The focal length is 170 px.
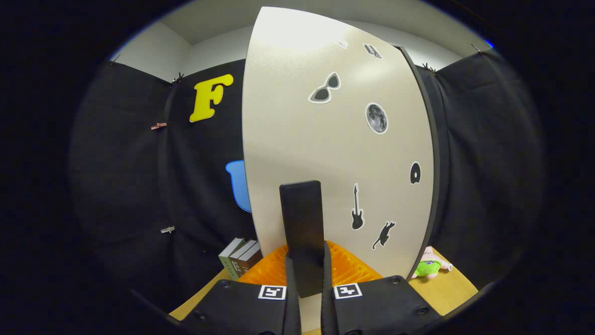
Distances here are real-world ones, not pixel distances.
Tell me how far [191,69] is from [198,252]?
4.433ft

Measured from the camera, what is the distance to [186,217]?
2.424 feet

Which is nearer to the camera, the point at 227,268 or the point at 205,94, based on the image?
the point at 227,268

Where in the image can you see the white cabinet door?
(305, 135)

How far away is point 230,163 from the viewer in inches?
28.93

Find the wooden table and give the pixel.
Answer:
(452, 289)

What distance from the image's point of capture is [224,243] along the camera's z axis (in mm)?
745

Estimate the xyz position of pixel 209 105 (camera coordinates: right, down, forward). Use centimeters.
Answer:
(-47.6, -38.3, 73.9)

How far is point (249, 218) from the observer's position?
0.732 meters

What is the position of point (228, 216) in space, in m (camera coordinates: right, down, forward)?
(-0.345, 0.275, 0.738)

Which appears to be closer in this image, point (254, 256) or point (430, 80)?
point (254, 256)

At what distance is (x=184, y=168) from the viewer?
74.6 cm

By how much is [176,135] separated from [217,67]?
51.6cm

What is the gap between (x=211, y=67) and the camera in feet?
2.421

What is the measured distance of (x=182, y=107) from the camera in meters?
0.740

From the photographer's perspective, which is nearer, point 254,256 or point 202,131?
point 254,256

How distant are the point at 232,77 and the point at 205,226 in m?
0.932

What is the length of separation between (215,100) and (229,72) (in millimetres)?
215

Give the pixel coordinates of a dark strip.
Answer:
(435, 150)

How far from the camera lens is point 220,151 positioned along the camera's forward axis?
29.14 inches
